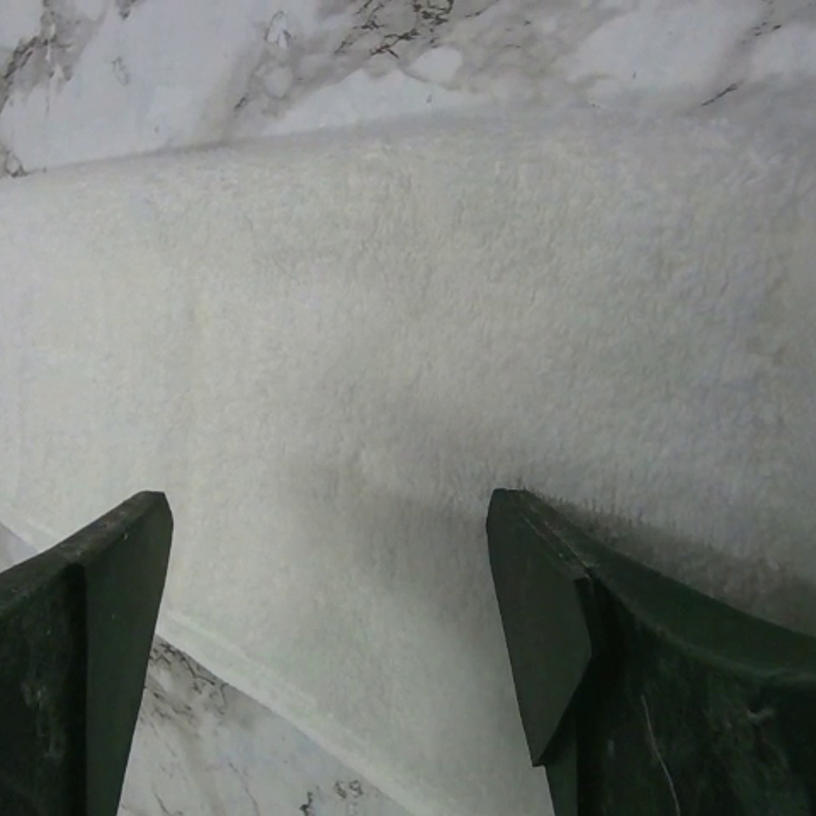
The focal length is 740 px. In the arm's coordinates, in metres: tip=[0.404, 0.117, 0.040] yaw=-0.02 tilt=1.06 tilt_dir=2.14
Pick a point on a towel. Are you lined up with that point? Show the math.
Towel: at (327, 330)
Spot straight below the gripper: (404, 490)
Gap right in the picture ≈ -0.022 m
Gap up in the picture ≈ 0.037 m
Picture right, in the arm's axes = (cos(yaw), sin(yaw)) = (cos(-0.02), sin(-0.02)) = (1.000, -0.020)
Picture up, in the arm's axes = (-sin(yaw), cos(yaw)) = (0.020, 1.000)
Move = gap right × picture right + gap up × picture up = -0.022 × (1.000, -0.020) + 0.037 × (0.020, 1.000) = (-0.021, 0.037) m
New position = tip + move = (0.404, 0.117) + (-0.021, 0.037) = (0.383, 0.154) m
Length of the move = √((-0.021)² + 0.037²) = 0.043 m
Lined up (within 0.02 m)? 0.043 ≥ 0.02, so no
